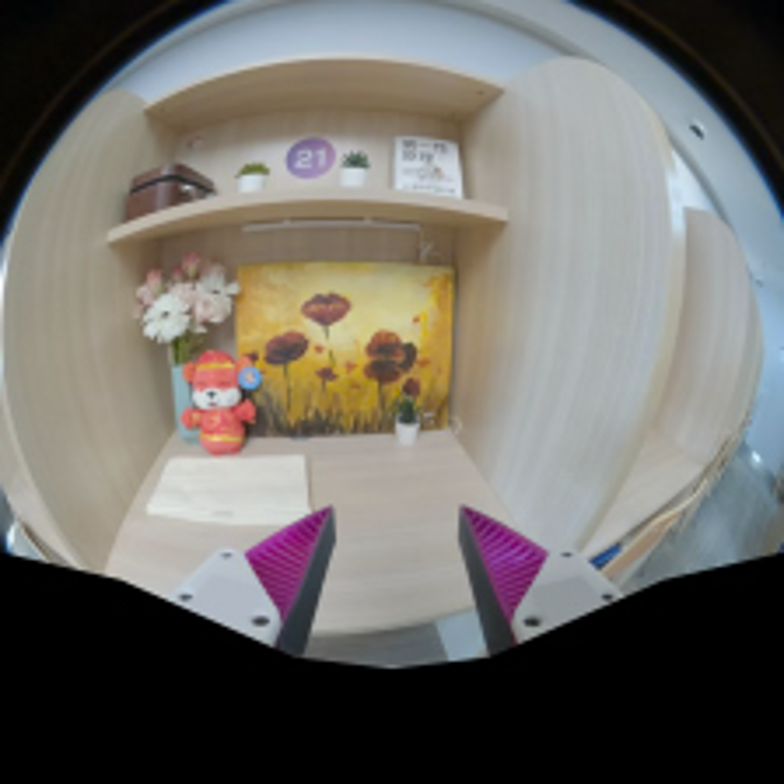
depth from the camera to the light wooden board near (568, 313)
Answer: Approx. 33.9cm
